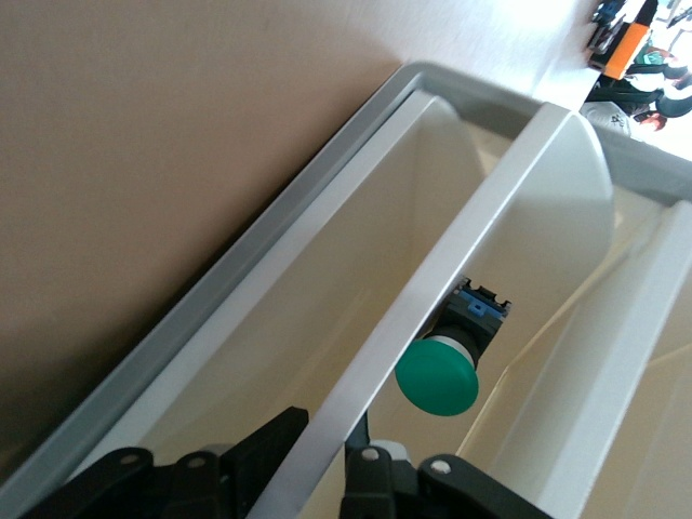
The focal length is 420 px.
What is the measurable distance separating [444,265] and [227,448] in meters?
0.102

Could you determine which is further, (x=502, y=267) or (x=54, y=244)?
(x=502, y=267)

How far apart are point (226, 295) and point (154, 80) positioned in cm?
8.6

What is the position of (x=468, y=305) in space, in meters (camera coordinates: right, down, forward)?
(0.055, 0.019, 0.193)

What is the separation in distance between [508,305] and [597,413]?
68mm

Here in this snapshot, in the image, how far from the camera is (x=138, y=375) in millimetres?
156

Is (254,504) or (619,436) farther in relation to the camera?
(619,436)

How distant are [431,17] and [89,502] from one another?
0.809 feet

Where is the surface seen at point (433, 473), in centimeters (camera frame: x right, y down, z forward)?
(2.1, 5.3, 10.6)

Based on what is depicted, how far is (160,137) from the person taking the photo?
126mm

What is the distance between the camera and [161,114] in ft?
0.400

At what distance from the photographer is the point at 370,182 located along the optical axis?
7.89 inches

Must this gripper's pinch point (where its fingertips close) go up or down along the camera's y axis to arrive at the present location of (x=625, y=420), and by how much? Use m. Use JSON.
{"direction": "down", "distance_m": 0.035}

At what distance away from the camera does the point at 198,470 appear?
0.352 ft

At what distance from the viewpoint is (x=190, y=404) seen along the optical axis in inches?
6.50

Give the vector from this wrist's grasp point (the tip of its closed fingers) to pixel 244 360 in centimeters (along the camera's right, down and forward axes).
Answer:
(-3.5, -2.0, 1.8)

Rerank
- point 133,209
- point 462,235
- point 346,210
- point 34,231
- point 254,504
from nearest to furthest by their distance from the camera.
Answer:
1. point 254,504
2. point 34,231
3. point 133,209
4. point 462,235
5. point 346,210

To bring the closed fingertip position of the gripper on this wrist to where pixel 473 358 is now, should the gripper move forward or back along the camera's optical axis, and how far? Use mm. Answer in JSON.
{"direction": "forward", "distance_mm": 19}

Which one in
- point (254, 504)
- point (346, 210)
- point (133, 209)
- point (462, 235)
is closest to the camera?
point (254, 504)

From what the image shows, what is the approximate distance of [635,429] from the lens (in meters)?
0.250

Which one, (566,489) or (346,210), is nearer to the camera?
(566,489)

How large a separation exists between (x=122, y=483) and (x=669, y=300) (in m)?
0.189

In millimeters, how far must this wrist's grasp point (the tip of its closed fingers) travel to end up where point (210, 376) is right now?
49

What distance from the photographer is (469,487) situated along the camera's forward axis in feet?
0.328

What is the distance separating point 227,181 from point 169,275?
0.142ft

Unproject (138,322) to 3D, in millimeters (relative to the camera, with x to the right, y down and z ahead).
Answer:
(-82, 23, 163)

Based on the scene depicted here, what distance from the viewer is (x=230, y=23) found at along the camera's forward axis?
0.124m
